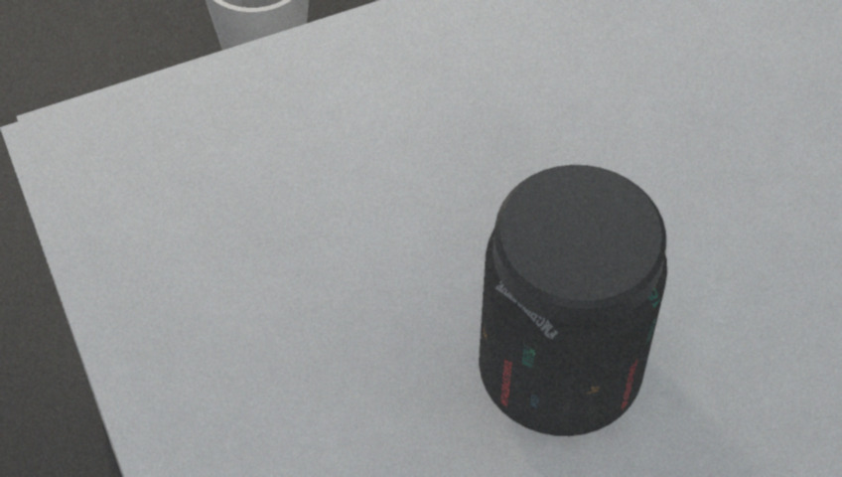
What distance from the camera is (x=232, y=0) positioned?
1.049 metres

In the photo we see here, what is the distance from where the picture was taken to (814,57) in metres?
0.731

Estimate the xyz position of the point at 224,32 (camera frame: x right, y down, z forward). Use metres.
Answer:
(-0.120, -0.126, 1.012)

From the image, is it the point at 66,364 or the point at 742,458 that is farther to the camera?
the point at 66,364

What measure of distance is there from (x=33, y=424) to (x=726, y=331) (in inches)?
17.39

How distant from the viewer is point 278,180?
0.694m

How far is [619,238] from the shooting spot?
562 mm

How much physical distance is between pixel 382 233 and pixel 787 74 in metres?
0.195

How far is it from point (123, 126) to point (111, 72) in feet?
1.219

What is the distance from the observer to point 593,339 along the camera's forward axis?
563mm

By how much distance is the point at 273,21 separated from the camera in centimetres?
99.3

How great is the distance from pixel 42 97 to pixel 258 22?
16.4 cm

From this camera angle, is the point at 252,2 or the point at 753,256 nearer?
the point at 753,256

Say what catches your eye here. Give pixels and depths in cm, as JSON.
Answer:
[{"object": "jar", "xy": [571, 299], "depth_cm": 54.9}]

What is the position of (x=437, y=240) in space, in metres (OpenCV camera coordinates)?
(0.007, 0.001, 0.678)

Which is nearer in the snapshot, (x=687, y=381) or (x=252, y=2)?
(x=687, y=381)

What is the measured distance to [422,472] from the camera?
62.1 cm

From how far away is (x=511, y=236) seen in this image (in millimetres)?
563
